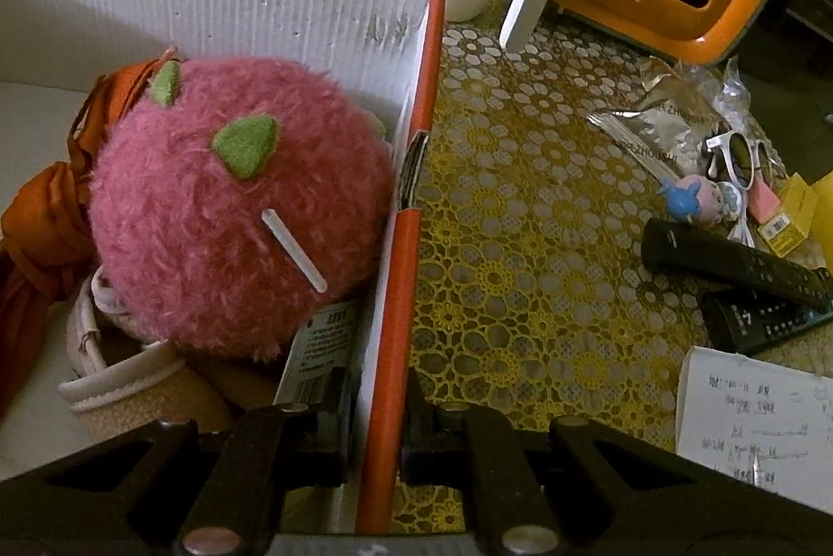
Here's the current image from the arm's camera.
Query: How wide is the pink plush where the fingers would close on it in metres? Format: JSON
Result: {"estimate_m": 0.087}
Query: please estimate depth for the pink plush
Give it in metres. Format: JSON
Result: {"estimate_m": 0.129}
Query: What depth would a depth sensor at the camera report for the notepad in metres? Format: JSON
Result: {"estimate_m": 0.247}
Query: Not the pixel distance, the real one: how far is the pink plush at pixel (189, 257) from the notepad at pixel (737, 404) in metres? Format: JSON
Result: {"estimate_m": 0.291}
